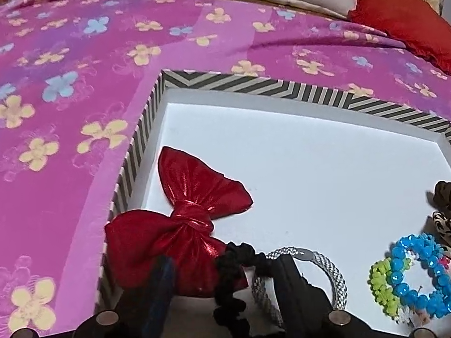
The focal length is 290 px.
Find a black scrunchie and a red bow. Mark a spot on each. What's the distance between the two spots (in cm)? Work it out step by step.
Black scrunchie: pixel (237, 257), depth ≈ 15.4 cm
Red bow: pixel (200, 193), depth ≈ 18.5 cm
Difference in the image plane ≈ 4.1 cm
Depth difference = 18.5 − 15.4 = 3.1 cm
Total distance = √(difference in the image plane² + depth difference²) = √(4.1² + 3.1²) = 5.1 cm
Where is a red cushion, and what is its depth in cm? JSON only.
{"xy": [395, 11], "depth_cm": 55.7}
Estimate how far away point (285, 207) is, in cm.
20.6
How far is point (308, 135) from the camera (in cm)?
25.8
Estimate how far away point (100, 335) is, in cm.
6.8
